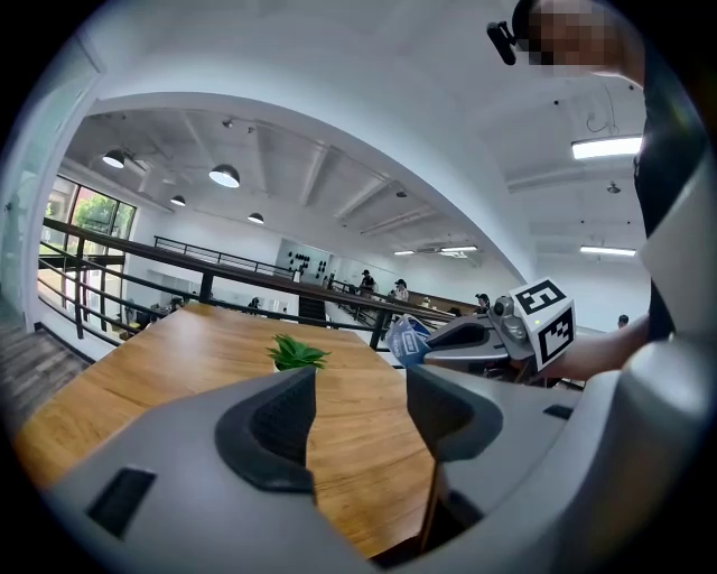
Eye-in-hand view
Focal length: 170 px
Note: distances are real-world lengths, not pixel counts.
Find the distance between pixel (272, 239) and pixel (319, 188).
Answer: 2.61 m
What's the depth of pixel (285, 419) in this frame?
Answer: 0.06 m
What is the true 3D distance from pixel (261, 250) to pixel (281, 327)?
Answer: 5.99 m
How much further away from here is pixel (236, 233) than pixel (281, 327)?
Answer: 4.39 m
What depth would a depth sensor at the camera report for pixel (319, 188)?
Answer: 4.64 m
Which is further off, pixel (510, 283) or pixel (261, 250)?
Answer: Pixel (261, 250)
